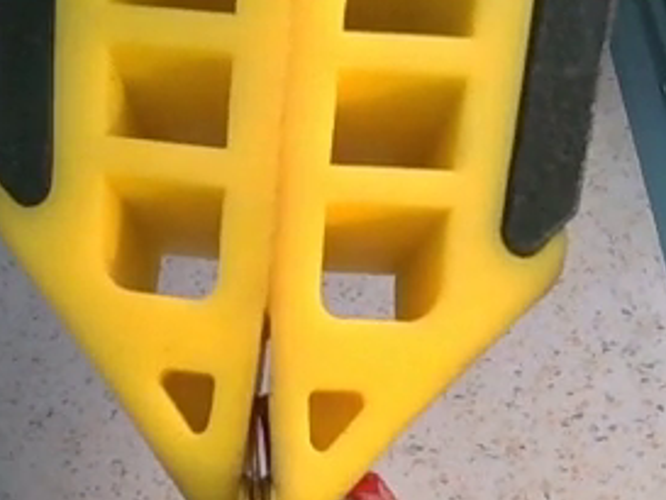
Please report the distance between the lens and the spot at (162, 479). 34.7 centimeters
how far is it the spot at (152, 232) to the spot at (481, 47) 3.5 centimeters
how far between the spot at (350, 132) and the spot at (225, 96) 1.2 centimeters
